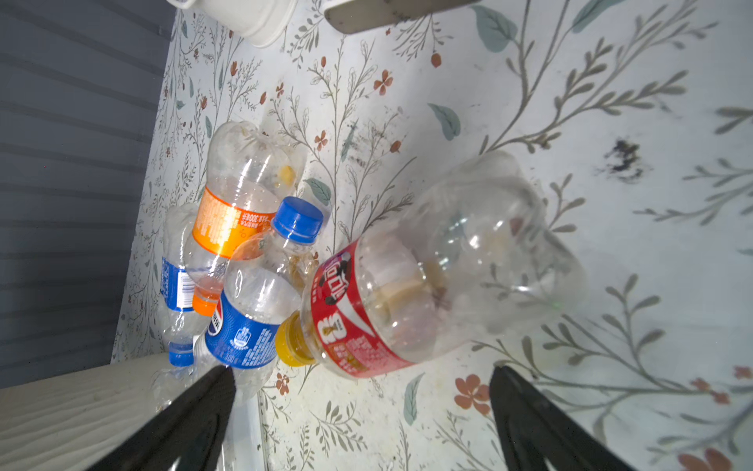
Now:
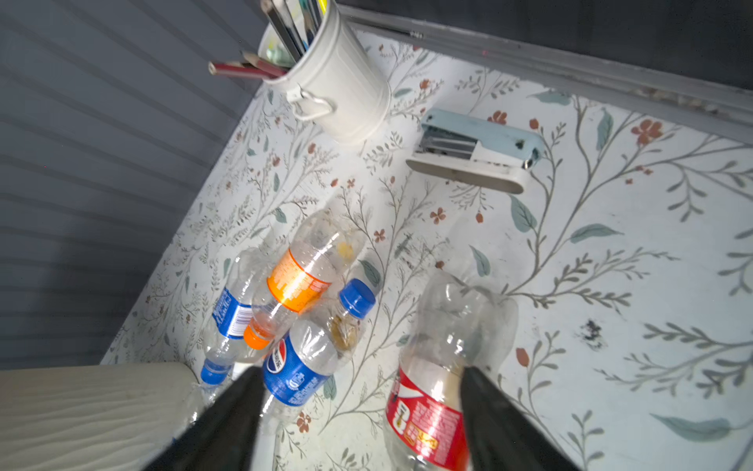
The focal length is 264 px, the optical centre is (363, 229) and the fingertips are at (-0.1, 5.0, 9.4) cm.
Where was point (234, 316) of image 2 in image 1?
[178, 285]
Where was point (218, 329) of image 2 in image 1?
[167, 305]
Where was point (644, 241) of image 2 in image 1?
out of view
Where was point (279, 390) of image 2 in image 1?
[226, 353]
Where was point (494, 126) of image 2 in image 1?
out of view
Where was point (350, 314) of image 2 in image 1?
[294, 242]
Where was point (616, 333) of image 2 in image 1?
[665, 143]
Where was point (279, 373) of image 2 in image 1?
[219, 334]
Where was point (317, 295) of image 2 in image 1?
[255, 232]
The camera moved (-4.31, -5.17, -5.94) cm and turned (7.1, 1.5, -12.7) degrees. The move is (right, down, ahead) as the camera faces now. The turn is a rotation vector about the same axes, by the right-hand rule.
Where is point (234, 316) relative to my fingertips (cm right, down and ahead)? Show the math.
Same point in image 1: (178, 285)
Lens distortion: small
Without the rotation = (178, 285) rotated by (-7.1, -1.5, 12.7) degrees = (151, 276)
Disparity in x = 151 − 234 = -83 px
Pixels from centre = 151 − 363 = -212 px
Depth = (focal length × move right − pixels from centre × move ahead) / disparity = (264 × (-4.31) − (-212) × (-5.94)) / (-83) = (-1137.84 − 1259.28) / (-83) = -2397.12 / (-83) = 28.9 cm
Right of the camera ≈ -14.0 cm
Down from the camera ≈ 8.9 cm
Offset = (right, down, depth) − fingertips = (-14.0, 8.9, 28.9) − (-0.1, 5.0, 9.4) = (-13.9, 3.9, 19.5) cm
Between the fingers? no
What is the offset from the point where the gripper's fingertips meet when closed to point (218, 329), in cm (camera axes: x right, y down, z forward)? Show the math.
Same point in image 1: (167, 305)
Lens distortion: small
Without the rotation = (167, 305) rotated by (-7.1, -1.5, 12.7) degrees = (133, 294)
Disparity in x = 133 − 218 = -85 px
Pixels from centre = 133 − 363 = -230 px
Depth = (focal length × move right − pixels from centre × move ahead) / disparity = (264 × (-4.31) − (-230) × (-5.94)) / (-85) = (-1137.84 − 1366.2) / (-85) = -2504.04 / (-85) = 29.5 cm
Right of the camera ≈ -16.1 cm
Down from the camera ≈ 10.4 cm
Offset = (right, down, depth) − fingertips = (-16.1, 10.4, 29.5) − (-0.1, 5.0, 9.4) = (-16.0, 5.4, 20.1) cm
Between the fingers? no
